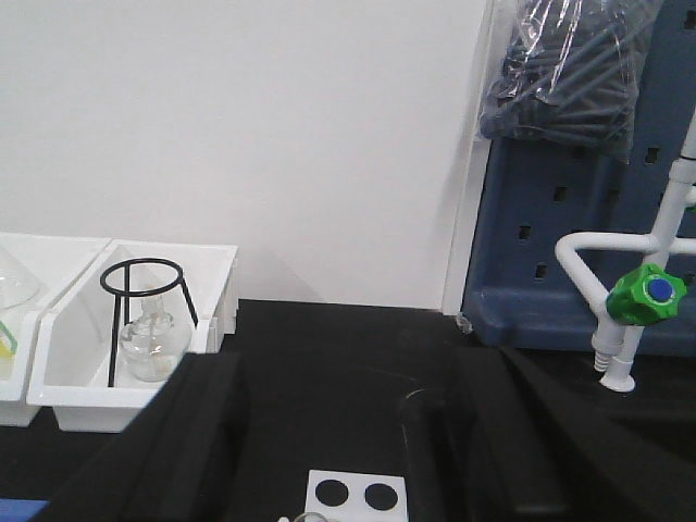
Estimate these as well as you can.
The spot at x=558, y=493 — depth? 0.076 meters.
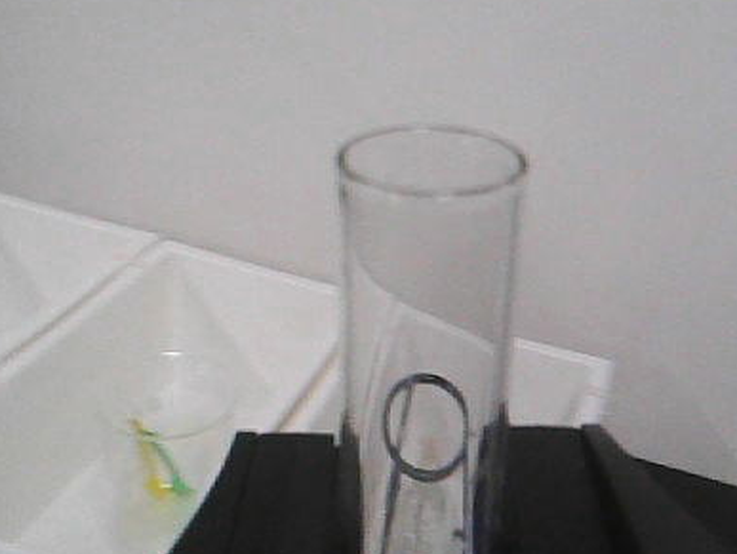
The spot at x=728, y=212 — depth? 0.551 meters.
